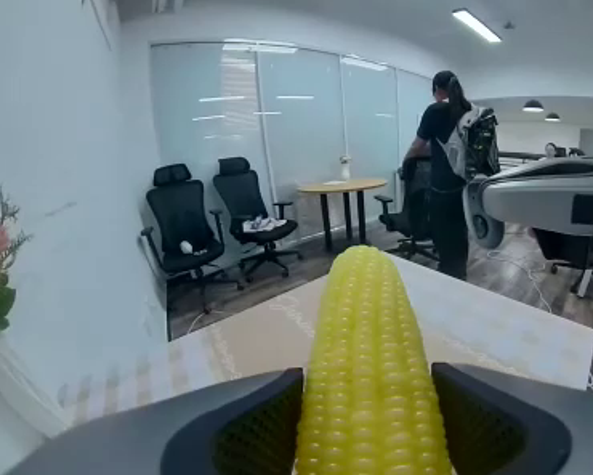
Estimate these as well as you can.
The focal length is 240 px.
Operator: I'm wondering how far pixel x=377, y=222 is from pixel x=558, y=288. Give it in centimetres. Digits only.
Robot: 242.2
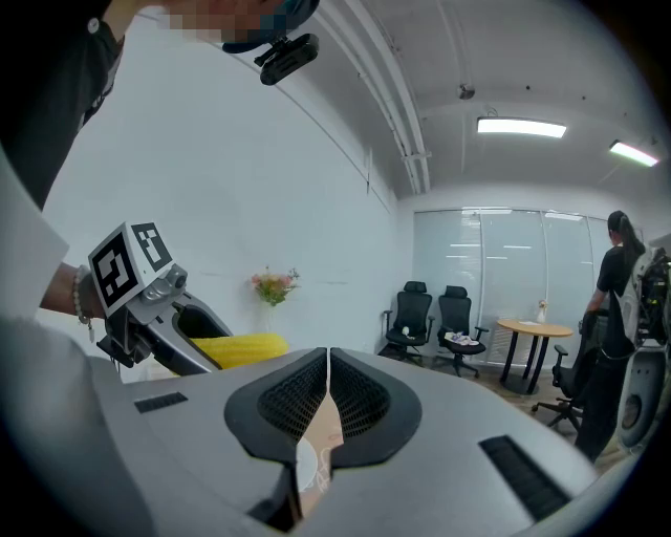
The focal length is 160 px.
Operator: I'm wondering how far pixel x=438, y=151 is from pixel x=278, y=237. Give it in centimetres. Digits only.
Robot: 310.5
